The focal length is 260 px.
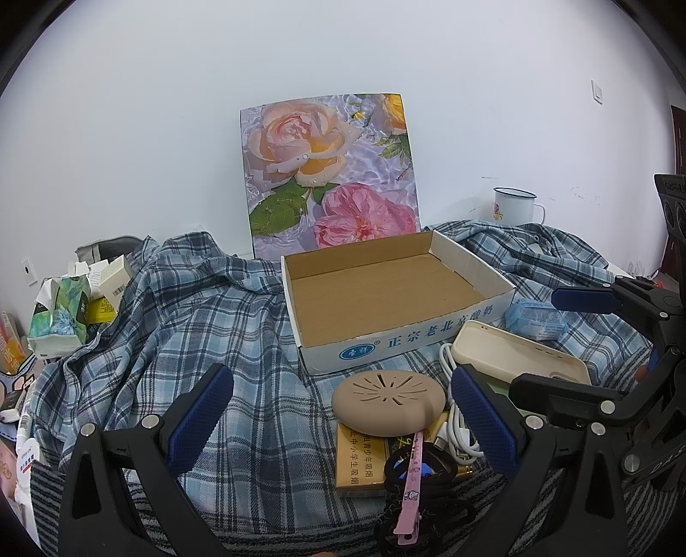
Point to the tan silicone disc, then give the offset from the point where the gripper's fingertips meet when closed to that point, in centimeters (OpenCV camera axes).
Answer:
(388, 402), offset (3.0, 3.9, 2.8)

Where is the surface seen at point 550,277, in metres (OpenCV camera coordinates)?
(0.303, -0.018, 0.297)

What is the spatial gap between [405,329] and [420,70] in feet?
1.841

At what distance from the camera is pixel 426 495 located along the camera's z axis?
103 millimetres

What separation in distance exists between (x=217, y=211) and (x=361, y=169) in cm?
29.7

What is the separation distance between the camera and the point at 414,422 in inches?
5.61

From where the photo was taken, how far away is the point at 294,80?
38.6 cm

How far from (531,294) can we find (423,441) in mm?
268

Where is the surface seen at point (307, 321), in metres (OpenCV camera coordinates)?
(-0.040, 0.037, 0.296)

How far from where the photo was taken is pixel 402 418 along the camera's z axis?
144 mm

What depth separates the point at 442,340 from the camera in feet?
0.832

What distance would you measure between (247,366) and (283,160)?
0.340m

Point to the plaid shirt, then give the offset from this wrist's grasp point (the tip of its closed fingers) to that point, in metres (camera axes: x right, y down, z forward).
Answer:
(206, 316), offset (-0.169, -0.001, 0.165)

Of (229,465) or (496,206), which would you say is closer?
(229,465)

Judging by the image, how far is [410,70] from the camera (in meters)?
0.408

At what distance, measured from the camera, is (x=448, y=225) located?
0.473m

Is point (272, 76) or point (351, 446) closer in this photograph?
point (351, 446)

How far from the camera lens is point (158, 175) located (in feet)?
1.344

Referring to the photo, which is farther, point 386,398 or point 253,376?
point 253,376
